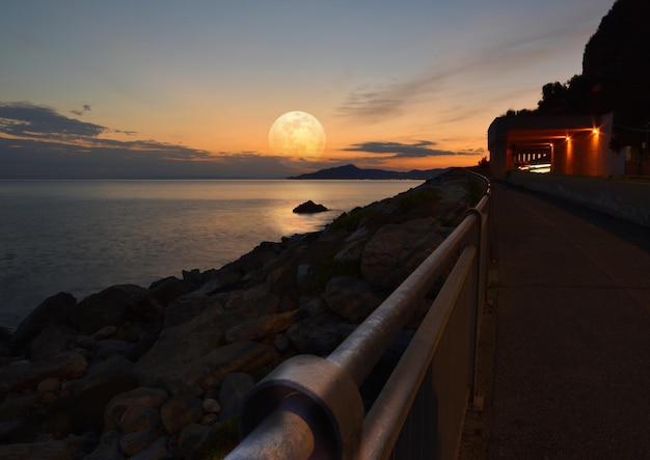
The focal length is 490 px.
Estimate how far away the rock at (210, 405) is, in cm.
744.5
